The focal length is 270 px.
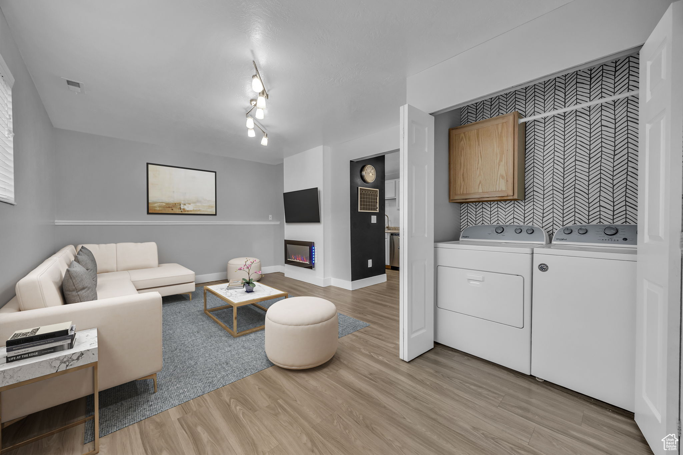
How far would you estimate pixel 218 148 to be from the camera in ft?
15.6

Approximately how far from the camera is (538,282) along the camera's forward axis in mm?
1906

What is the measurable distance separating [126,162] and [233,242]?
85.0 inches

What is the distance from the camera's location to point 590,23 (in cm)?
156

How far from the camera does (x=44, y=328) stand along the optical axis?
130cm

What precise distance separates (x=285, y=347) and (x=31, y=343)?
132 cm

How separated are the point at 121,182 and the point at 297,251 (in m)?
3.03

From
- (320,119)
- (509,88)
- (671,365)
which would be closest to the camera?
(671,365)

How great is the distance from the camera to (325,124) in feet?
11.9

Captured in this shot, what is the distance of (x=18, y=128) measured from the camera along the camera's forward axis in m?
2.14

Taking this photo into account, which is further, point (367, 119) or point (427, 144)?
point (367, 119)

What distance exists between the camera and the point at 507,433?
4.73 feet

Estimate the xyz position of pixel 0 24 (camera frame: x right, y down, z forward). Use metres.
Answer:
(-2.01, -1.20, 1.61)

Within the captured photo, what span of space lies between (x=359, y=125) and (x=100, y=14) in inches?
104

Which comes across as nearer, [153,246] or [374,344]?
[374,344]

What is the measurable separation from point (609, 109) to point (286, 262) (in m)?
4.96

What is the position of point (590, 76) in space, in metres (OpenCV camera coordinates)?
(1.93, -1.17, 2.12)

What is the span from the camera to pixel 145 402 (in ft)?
5.57

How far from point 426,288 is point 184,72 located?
110 inches

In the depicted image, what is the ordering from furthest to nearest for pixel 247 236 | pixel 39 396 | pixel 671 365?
pixel 247 236 → pixel 39 396 → pixel 671 365

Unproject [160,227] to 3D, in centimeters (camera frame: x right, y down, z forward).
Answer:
(-308, 0, 463)

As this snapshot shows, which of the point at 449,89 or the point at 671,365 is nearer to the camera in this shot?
the point at 671,365

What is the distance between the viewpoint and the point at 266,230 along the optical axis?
5945 mm
